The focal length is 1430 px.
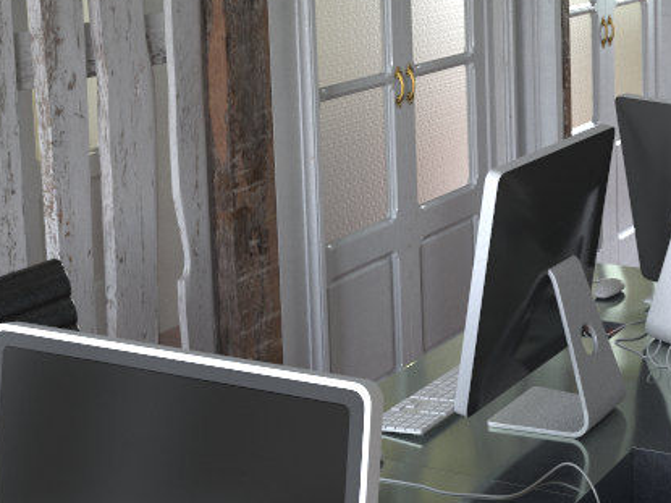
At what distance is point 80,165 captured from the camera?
3.12 m

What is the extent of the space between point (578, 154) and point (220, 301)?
4.41ft

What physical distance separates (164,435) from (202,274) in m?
2.05

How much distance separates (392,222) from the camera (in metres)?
4.24

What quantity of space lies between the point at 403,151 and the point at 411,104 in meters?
0.14

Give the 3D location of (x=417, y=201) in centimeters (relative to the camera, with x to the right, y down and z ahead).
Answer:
(25, -15, 439)

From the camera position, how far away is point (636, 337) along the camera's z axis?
2.95 metres

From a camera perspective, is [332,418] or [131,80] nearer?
[332,418]

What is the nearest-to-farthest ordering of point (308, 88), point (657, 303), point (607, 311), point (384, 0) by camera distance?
point (657, 303), point (607, 311), point (308, 88), point (384, 0)

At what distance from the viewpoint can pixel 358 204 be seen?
13.4 ft

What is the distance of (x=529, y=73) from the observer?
4.74 m

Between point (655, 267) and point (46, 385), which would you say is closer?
point (46, 385)

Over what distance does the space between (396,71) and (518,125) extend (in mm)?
754

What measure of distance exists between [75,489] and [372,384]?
0.37m

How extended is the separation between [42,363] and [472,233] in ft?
10.6

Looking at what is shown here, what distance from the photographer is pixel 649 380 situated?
271cm

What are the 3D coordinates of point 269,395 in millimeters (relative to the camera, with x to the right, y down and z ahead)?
(-62, 134, 1407)

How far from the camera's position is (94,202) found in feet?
17.8

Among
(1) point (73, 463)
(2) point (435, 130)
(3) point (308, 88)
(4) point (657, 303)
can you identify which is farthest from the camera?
(2) point (435, 130)

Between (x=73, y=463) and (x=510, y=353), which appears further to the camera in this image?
(x=510, y=353)

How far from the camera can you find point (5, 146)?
294 cm

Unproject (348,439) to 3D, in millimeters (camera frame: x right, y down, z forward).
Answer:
(13, 170, 1360)

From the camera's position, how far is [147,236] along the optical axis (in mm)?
3336
